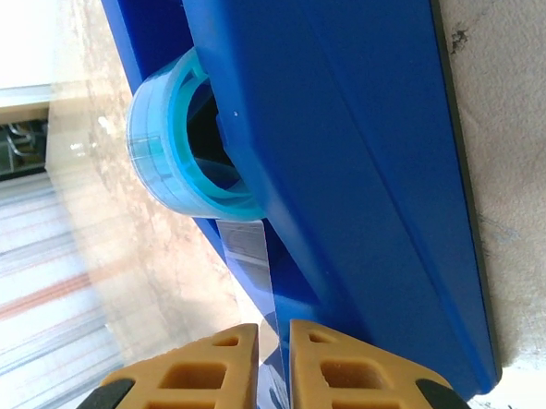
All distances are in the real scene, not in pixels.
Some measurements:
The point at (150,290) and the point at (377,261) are 396 millimeters apart.
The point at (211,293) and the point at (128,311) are 361 millimeters apart.
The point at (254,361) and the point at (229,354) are 6 millimeters apart.
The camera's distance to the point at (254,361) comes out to 76 millimeters.
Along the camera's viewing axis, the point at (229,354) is 73 millimeters out.
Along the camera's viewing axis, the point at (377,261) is 82 millimeters out.
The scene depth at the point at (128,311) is 576 millimeters.
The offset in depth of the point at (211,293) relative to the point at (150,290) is -147 millimeters.
